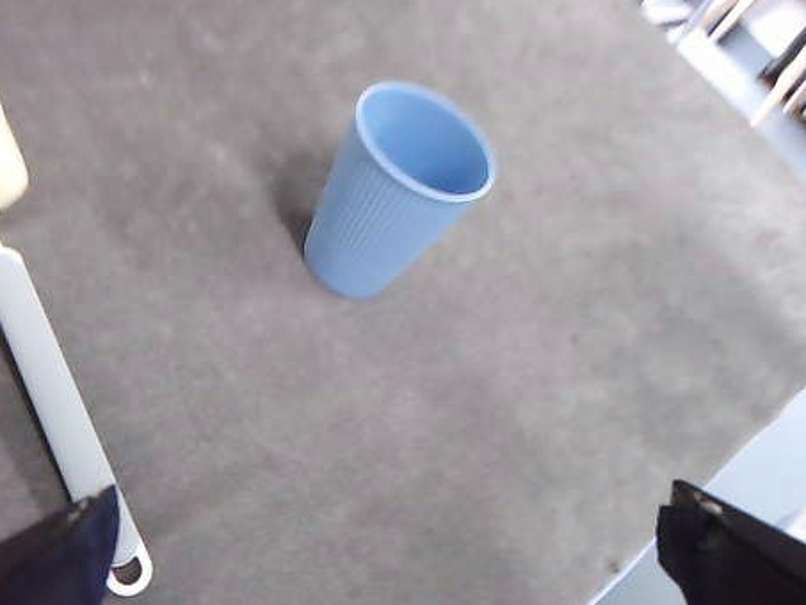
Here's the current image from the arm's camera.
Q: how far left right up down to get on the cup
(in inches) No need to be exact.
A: Right: 1 inch, up: 1 inch
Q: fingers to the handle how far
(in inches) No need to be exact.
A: 9 inches
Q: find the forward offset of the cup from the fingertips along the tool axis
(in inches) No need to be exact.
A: 14 inches
